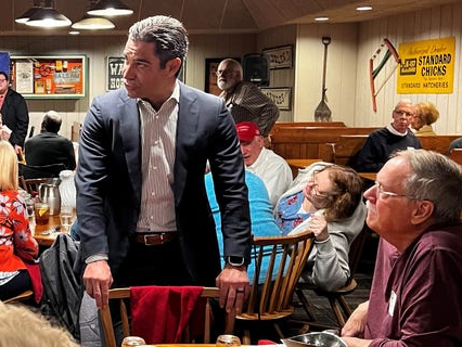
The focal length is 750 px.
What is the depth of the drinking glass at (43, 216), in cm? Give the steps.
Endpoints: (41, 202), (41, 231)
Physical span ≈ 15.8 cm
Apparent span = 231 - 202 = 29 px
Distance = focal length · physical span / apparent span = 750 · 15.8 / 29 = 408.6 cm
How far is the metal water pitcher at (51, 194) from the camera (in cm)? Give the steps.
Endpoints: (51, 178), (51, 215)
Physical span ≈ 21.7 cm
Apparent span = 215 - 178 = 37 px
Distance = focal length · physical span / apparent span = 750 · 21.7 / 37 = 439.9 cm
